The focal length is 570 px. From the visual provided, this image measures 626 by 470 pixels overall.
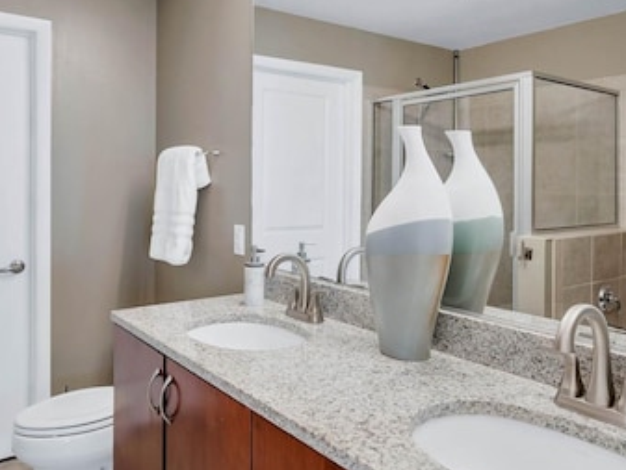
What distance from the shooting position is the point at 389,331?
1.41 m

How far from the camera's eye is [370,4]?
1.63 meters

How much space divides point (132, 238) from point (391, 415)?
6.61 ft

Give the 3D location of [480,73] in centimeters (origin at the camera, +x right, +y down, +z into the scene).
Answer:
(40, -40, 137)

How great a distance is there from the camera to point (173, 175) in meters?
2.40

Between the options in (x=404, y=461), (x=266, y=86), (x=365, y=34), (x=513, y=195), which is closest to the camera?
(x=404, y=461)

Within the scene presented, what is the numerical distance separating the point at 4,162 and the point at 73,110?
378 mm

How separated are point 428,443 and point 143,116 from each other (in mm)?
2192

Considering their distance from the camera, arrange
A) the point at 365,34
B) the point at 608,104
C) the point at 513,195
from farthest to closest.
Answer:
the point at 365,34 > the point at 513,195 > the point at 608,104

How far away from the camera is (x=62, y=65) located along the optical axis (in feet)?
8.10

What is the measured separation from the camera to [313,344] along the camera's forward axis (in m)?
1.55

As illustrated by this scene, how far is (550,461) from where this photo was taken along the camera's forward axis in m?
1.06

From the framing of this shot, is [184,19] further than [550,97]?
Yes

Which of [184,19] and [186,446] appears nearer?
[186,446]

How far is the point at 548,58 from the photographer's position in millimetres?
1244

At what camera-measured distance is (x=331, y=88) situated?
1782 millimetres

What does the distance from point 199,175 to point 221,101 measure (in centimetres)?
33

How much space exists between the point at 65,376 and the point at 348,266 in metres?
1.63

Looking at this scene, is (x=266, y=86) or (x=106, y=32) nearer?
(x=266, y=86)

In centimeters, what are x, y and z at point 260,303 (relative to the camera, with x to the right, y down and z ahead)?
(-19, 23, 199)

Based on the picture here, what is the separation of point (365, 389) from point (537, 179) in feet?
1.97

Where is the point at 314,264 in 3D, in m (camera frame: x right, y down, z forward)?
(0.00, 0.09, 1.92)

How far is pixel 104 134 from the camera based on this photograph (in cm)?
263
